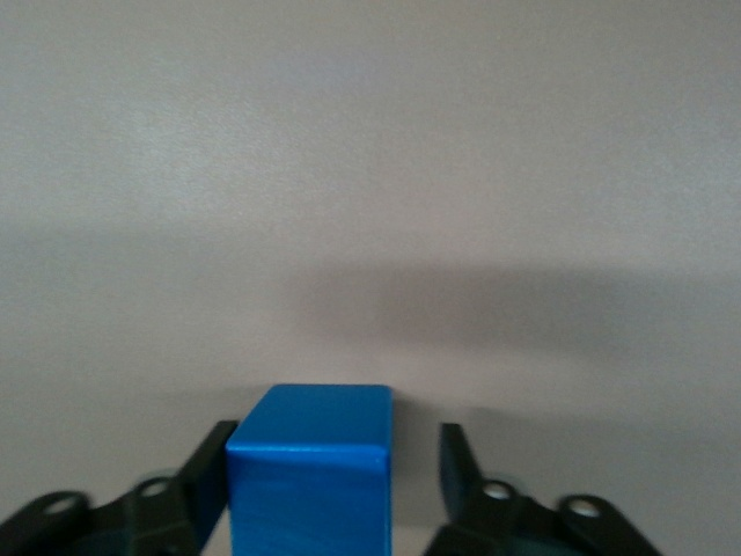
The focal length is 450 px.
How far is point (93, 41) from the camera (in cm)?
16.6
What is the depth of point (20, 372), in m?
0.184
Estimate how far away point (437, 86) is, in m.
0.161
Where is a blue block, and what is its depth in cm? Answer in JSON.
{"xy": [309, 452], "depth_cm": 12.8}
